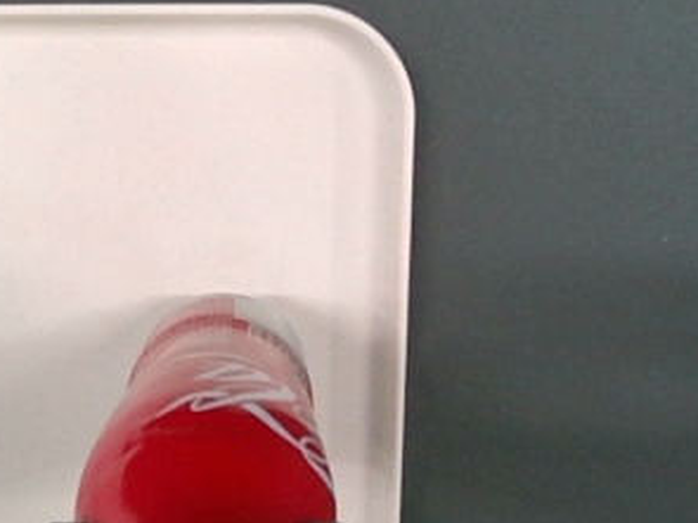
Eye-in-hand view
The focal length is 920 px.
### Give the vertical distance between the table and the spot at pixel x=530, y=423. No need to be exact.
0 in

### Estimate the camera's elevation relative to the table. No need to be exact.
12 in

